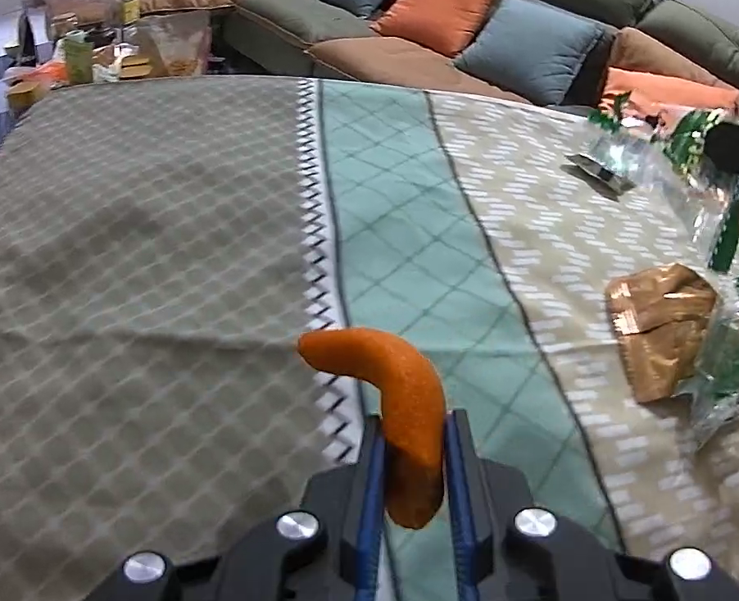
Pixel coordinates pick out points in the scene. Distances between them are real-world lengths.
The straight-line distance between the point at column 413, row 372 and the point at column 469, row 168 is 0.226 m.
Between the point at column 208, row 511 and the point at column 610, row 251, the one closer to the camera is the point at column 208, row 511.
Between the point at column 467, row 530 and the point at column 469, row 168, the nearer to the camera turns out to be the point at column 467, row 530.
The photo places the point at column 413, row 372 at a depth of 0.118 m.
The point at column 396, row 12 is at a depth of 1.685 m.
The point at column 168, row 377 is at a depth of 0.161 m.
